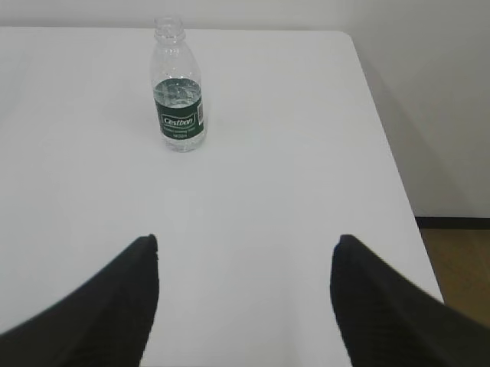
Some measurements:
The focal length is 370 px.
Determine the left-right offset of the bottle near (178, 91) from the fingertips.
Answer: Close to 6.8 cm left.
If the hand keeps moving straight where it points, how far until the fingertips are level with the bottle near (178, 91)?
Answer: Roughly 33.3 cm ahead of the tips.
